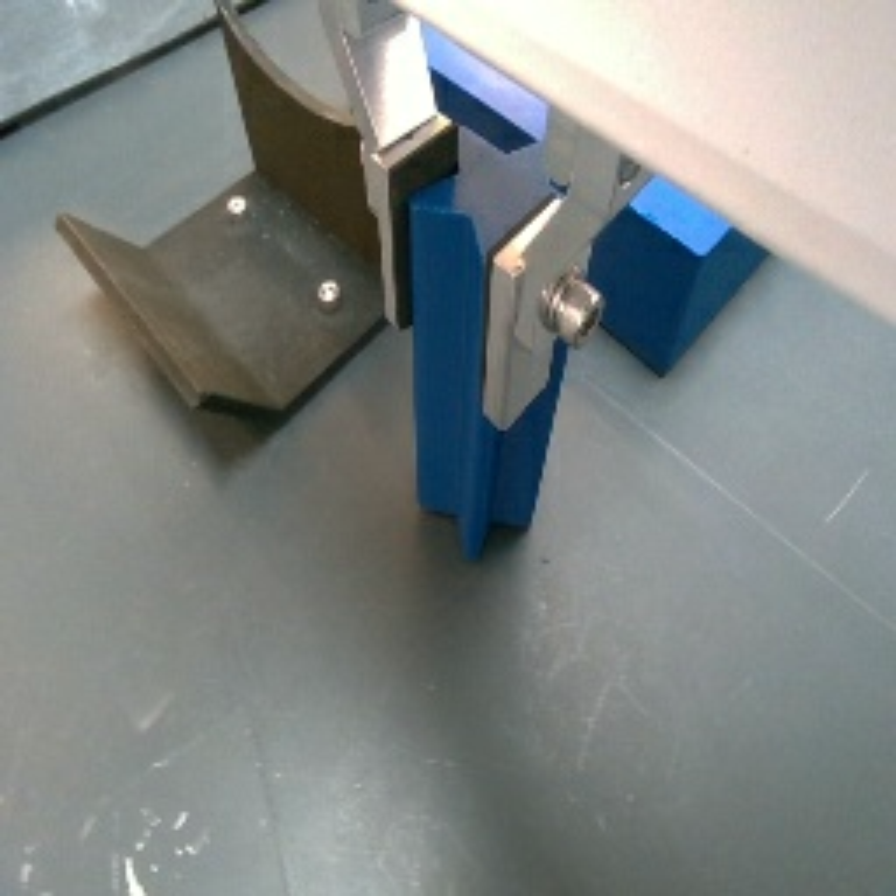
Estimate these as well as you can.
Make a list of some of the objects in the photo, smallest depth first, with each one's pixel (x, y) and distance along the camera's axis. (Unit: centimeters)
1. blue block: [470, 470], 17.5 cm
2. blue block: [666, 267], 21.0 cm
3. black metal bracket: [267, 288], 25.9 cm

